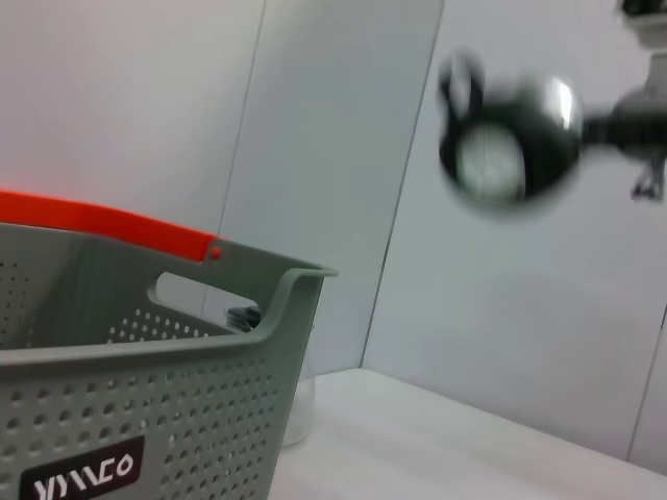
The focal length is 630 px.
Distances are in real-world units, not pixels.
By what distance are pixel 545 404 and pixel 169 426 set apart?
0.718 metres

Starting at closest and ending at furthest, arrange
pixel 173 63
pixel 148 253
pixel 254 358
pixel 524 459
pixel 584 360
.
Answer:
pixel 254 358, pixel 148 253, pixel 173 63, pixel 524 459, pixel 584 360

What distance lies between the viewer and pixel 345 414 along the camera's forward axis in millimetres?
764

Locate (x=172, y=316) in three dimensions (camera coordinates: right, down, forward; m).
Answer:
(-0.119, 0.048, 0.491)

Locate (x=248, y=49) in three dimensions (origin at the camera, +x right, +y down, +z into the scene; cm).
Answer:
(-8.1, -21.3, 66.3)

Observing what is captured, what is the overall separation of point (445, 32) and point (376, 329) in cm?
48.3

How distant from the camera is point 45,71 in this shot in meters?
0.485

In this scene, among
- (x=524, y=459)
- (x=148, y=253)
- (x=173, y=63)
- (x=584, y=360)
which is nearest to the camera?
(x=148, y=253)

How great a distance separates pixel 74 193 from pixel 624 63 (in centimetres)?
74.3

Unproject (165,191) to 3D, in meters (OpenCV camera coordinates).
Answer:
(-0.154, -0.060, 0.606)

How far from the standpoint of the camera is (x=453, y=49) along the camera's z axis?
99.8 cm

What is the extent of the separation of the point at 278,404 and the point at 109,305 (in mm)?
207

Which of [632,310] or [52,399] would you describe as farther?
[632,310]

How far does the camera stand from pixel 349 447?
65.5 cm

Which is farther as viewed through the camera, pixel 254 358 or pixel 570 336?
pixel 570 336

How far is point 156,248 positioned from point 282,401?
187mm

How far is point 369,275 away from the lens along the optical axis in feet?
3.242

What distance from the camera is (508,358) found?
0.920 m

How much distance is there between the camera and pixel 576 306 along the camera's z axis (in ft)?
2.899

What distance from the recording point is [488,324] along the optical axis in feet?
3.076

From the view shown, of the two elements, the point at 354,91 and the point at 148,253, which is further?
the point at 354,91

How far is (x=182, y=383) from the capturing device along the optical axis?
29.6 centimetres

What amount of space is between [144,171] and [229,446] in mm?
320
